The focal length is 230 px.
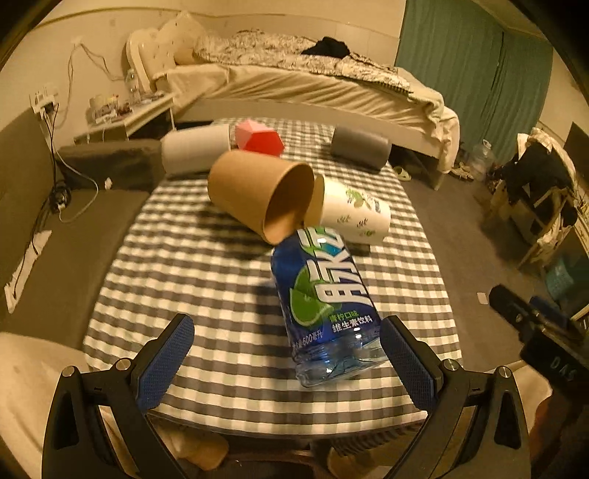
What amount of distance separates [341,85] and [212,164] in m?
1.087

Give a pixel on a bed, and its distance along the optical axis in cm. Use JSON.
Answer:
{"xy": [313, 85], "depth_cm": 96.5}

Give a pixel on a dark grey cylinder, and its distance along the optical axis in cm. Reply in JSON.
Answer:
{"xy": [361, 147], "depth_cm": 33.9}

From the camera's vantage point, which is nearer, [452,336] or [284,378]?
[284,378]

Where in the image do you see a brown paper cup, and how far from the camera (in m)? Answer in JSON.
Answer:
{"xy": [254, 192], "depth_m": 0.192}

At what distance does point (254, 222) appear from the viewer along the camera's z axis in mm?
203

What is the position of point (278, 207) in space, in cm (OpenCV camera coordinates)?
(-0.9, -5.3, 26.0)

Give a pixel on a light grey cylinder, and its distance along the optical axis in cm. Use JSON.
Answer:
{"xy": [195, 153], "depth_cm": 27.4}

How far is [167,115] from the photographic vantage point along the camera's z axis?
3.213ft

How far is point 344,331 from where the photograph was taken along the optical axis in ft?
0.404

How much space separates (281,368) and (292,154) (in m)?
0.336

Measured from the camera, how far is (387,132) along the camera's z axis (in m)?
1.098

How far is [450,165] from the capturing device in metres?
1.145

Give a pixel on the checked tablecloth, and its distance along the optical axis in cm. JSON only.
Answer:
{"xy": [206, 280], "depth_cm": 20.7}

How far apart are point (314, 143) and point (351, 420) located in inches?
17.45

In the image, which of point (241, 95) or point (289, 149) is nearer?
point (289, 149)

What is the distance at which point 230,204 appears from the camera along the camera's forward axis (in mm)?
215

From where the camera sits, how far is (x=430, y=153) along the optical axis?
1141 millimetres

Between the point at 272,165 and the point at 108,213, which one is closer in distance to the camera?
the point at 272,165

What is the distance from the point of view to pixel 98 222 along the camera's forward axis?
0.497 meters

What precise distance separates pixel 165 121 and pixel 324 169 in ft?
3.854

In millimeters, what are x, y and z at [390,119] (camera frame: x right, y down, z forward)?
(607, -773, 1052)

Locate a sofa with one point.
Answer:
[74, 236]
